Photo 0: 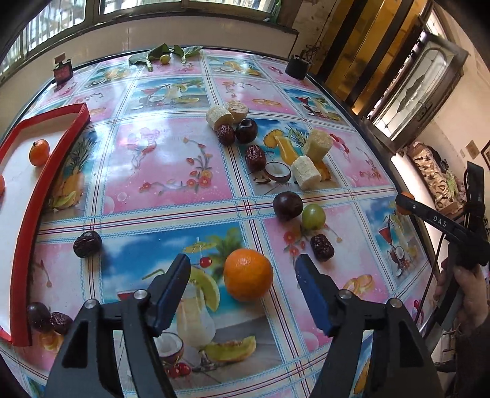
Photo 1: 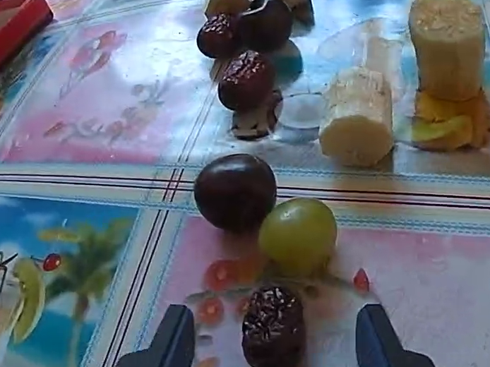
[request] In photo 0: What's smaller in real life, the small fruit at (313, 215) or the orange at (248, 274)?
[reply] small fruit
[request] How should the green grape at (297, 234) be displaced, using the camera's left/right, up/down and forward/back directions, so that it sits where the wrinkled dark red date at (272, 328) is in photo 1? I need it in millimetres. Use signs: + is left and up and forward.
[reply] 7, -24, -10
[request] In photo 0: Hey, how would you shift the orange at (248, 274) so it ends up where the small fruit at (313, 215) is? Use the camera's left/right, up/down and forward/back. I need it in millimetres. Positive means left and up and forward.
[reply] -58, 33, 50
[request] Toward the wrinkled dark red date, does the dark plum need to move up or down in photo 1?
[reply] down
